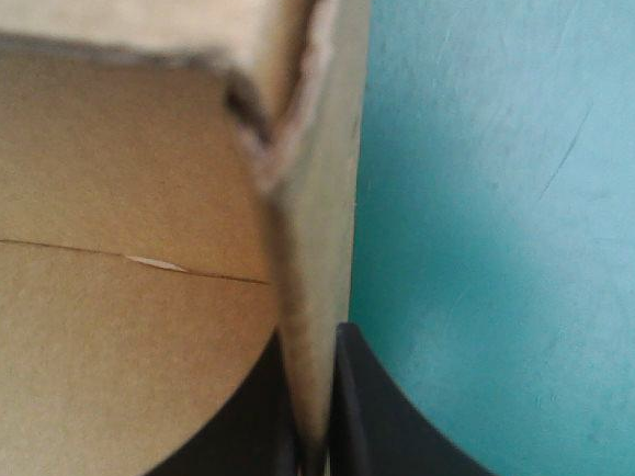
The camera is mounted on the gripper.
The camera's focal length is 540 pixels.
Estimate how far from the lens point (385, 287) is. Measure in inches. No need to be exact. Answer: 10 inches.
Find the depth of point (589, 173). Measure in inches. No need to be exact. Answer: 9 inches.
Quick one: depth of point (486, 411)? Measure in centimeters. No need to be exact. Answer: 25 centimeters.
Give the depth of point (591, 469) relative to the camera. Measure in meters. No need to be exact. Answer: 0.24 meters.
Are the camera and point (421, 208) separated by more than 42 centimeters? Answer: No.
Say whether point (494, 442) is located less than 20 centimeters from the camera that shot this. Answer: No.
